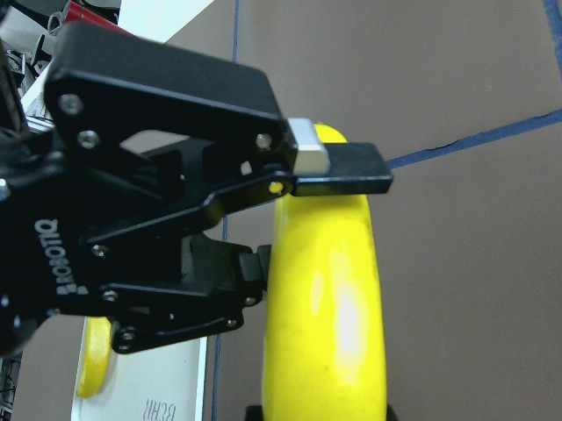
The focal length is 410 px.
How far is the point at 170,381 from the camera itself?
54.8cm

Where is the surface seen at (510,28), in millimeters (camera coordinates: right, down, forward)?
(188, -149, 333)

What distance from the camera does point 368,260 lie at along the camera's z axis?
0.464 ft

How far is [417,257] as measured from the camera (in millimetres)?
347

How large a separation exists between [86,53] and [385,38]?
38.0cm

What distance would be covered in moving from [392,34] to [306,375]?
0.39 meters

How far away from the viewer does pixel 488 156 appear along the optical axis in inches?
12.76

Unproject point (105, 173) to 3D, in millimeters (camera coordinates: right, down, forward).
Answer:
(-54, -11, 124)

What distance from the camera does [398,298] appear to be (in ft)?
1.15

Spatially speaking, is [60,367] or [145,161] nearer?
[145,161]

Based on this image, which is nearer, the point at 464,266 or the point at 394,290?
the point at 464,266

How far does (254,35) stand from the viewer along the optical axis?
59.6cm

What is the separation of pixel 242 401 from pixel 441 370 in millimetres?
234

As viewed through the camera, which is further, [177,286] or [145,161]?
[177,286]

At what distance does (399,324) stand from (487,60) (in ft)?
0.77

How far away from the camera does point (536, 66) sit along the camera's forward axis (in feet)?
1.03

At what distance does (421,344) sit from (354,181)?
23.8 centimetres

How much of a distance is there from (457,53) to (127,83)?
34.1cm

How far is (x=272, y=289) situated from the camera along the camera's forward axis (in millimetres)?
144

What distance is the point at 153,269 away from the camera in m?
0.15

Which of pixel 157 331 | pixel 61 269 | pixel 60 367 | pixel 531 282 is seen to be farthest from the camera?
pixel 60 367

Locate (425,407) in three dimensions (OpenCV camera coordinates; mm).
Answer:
(112, 155, 316)

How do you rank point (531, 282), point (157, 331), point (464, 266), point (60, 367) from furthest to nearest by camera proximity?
1. point (60, 367)
2. point (464, 266)
3. point (531, 282)
4. point (157, 331)
